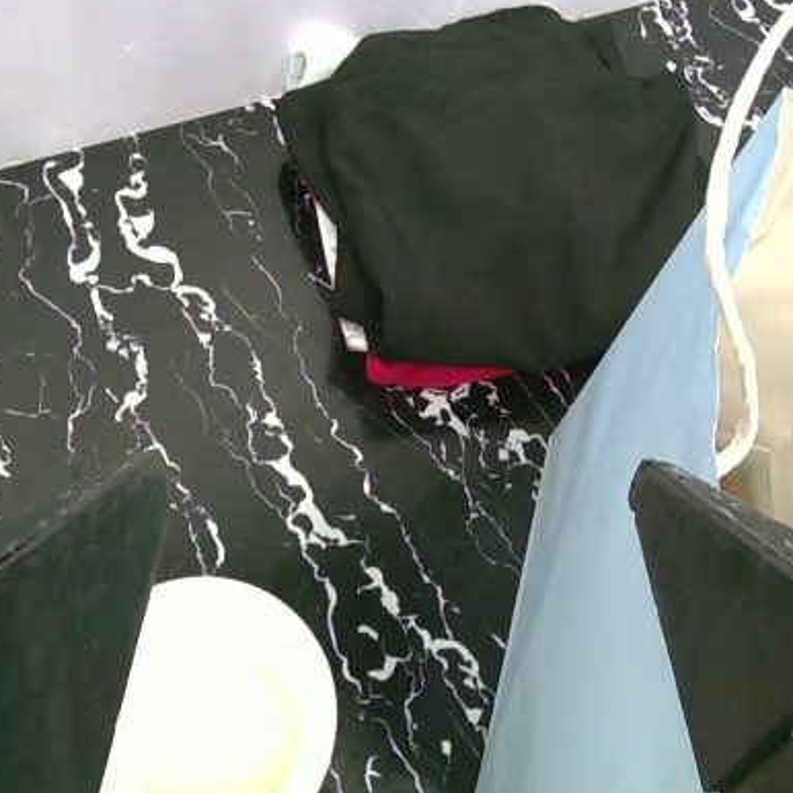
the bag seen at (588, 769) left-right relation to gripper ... Right.
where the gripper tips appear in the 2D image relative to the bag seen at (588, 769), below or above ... Above.
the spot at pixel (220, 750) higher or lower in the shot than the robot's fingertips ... Lower.
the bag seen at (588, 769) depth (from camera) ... 244 millimetres.
